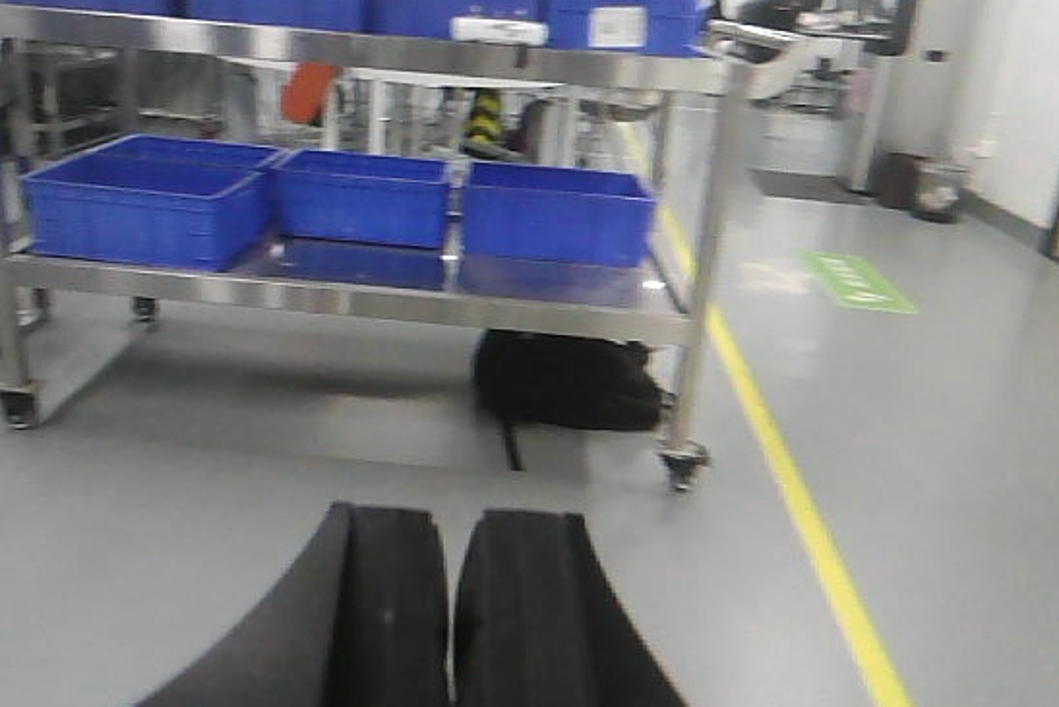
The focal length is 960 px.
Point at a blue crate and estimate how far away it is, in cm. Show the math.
Position in the image: (523, 212)
Opposite edges: (464, 207), (651, 222)
Apparent size = √((651 − 464)² + (222 − 207)²) = 188 px
Real size ≈ 43.2 cm
Distance from the camera = focal length × real size ÷ apparent size = 960 × 43.2 ÷ 188 = 220.6 cm
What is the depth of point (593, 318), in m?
1.936
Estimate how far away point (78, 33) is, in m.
1.834
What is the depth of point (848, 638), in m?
1.609
